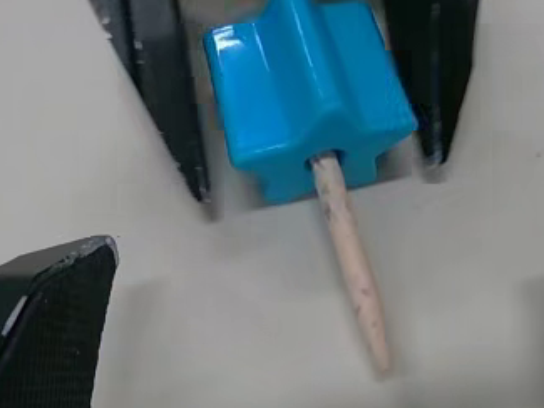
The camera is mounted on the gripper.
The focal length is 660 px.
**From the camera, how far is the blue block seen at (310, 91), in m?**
0.112 m, roughly.

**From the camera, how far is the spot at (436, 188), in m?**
0.131 m, roughly.

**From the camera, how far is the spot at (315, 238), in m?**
0.128 m, roughly.

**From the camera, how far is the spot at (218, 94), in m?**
0.119 m, roughly.

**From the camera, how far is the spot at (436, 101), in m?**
0.121 m, roughly.

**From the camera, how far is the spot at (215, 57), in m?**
0.122 m, roughly.

